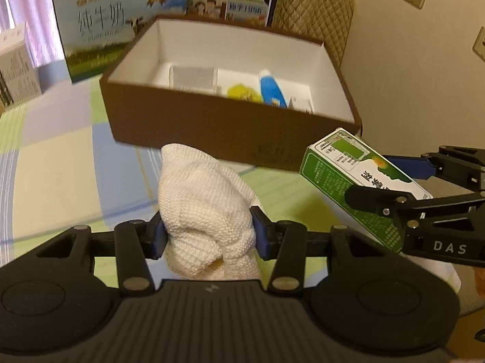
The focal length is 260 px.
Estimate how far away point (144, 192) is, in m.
0.33
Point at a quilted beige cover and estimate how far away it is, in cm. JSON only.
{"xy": [312, 6], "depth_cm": 67.5}
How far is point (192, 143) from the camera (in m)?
0.36
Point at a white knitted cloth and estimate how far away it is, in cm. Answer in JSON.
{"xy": [204, 200], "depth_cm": 12.6}
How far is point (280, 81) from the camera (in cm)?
52.3
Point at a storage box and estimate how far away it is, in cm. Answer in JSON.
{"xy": [147, 113], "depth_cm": 32.2}
